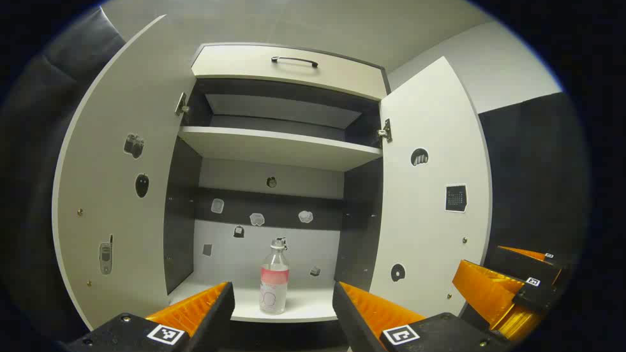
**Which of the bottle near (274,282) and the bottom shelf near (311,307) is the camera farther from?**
bottom shelf

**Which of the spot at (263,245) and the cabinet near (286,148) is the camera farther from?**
spot at (263,245)

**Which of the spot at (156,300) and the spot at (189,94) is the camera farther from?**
spot at (189,94)

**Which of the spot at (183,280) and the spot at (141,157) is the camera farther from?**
spot at (183,280)

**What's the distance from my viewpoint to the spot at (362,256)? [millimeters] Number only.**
470

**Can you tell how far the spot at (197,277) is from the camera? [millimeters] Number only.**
468

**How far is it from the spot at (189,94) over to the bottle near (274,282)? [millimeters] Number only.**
486

